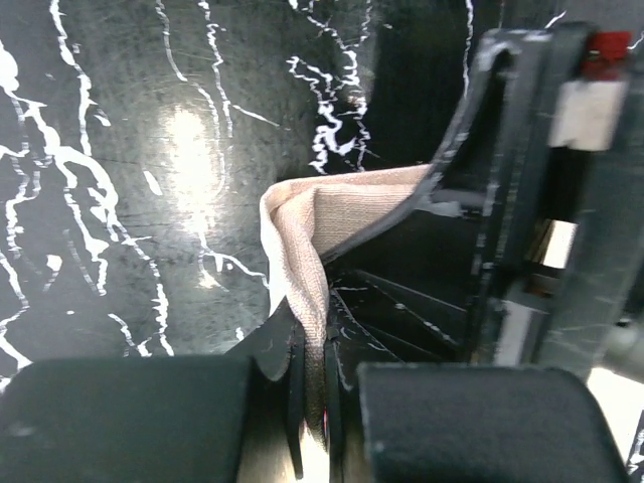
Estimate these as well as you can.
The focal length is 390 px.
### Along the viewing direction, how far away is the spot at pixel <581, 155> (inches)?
3.0

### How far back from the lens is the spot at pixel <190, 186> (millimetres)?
156

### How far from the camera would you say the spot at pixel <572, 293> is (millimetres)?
75

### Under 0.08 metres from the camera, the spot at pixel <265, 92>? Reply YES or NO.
NO

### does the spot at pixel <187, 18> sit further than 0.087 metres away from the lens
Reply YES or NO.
YES

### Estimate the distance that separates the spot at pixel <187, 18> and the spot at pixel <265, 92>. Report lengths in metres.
0.034

